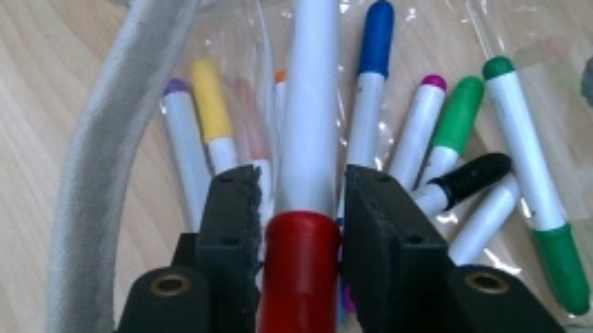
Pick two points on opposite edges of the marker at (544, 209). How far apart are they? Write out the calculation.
True size ≈ 13.3 cm
Endpoints: (498, 59), (577, 313)
Apparent size = √((577 − 498)² + (313 − 59)²) = 266 px
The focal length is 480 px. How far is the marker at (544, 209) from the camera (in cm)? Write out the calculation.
Depth = focal length × true size ÷ apparent size = 480 × 13.3 ÷ 266 = 24.0 cm
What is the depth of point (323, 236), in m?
0.097
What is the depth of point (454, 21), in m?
0.285
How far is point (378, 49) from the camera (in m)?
0.262
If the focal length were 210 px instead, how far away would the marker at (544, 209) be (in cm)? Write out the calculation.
Depth = focal length × true size ÷ apparent size = 210 × 13.3 ÷ 266 = 10.5 cm
